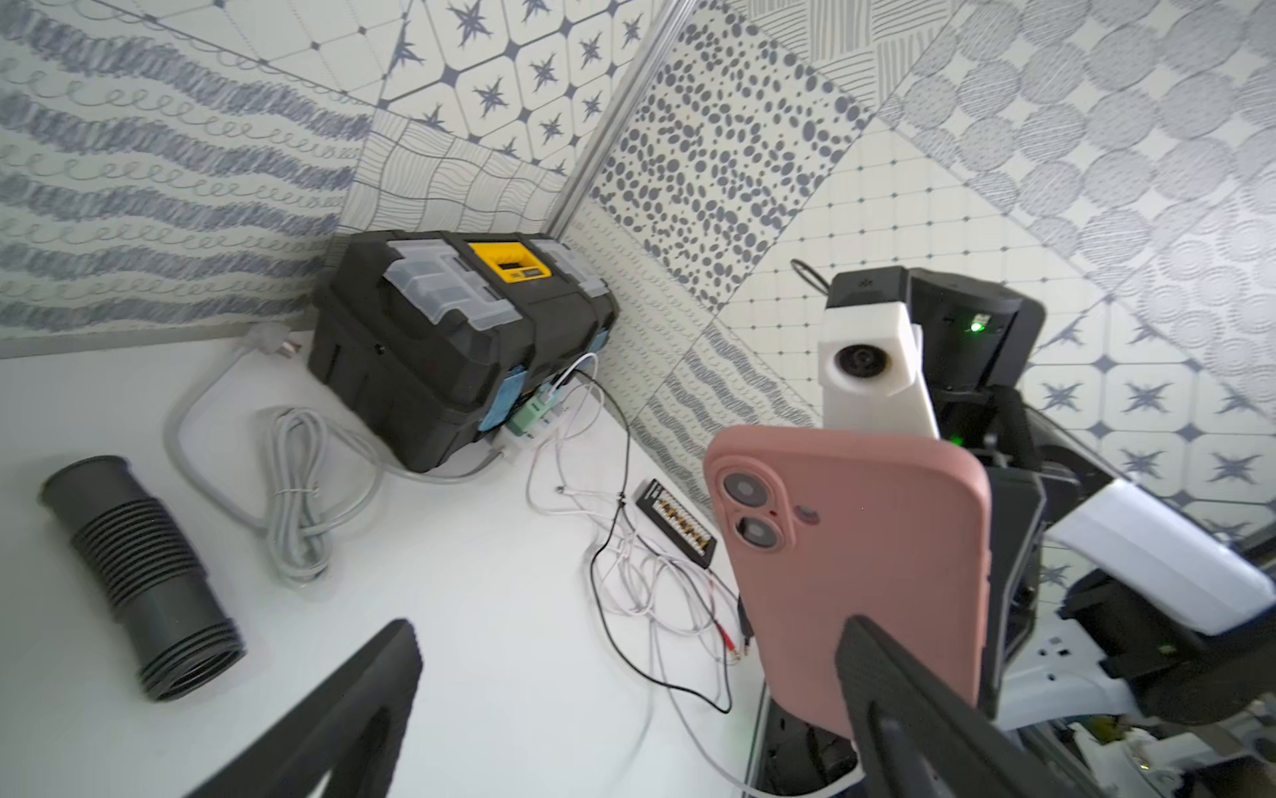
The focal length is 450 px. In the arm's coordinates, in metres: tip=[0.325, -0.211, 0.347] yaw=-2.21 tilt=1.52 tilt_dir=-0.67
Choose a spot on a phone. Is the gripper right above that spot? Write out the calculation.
Phone: at (852, 517)
Going straight down, the gripper lands: below the picture
Error right in the picture: about 0.052 m
Error up in the picture: about 0.035 m
Picture right, in the arm's axes = (cos(yaw), sin(yaw)) = (cos(-2.21), sin(-2.21)) = (-0.597, -0.803)
Picture up, in the arm's axes = (-sin(yaw), cos(yaw)) = (0.803, -0.597)
Move = error right * picture right + error up * picture up = 0.052 * (-0.597, -0.803) + 0.035 * (0.803, -0.597) = (-0.003, -0.063) m
Goal = tip + move = (0.325, -0.211) + (-0.003, -0.063) = (0.322, -0.274) m
Length of the move = sqrt((-0.003)^2 + (-0.063)^2) = 0.063 m
Lined up (within 0.02 m)? 0.063 >= 0.02, so no
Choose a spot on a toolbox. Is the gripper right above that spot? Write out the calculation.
Toolbox: at (454, 320)
Going straight down, the gripper lands: below the picture
Error right in the picture: about -0.099 m
Error up in the picture: about 0.350 m
Picture right, in the arm's axes = (cos(yaw), sin(yaw)) = (cos(-2.21), sin(-2.21)) = (-0.597, -0.803)
Picture up, in the arm's axes = (-sin(yaw), cos(yaw)) = (0.803, -0.597)
Move = error right * picture right + error up * picture up = -0.099 * (-0.597, -0.803) + 0.350 * (0.803, -0.597) = (0.340, -0.129) m
Goal = tip + move = (0.325, -0.211) + (0.340, -0.129) = (0.665, -0.340) m
Length of the move = sqrt(0.340^2 + (-0.129)^2) = 0.364 m
Lined up (within 0.02 m)? 0.364 >= 0.02, so no
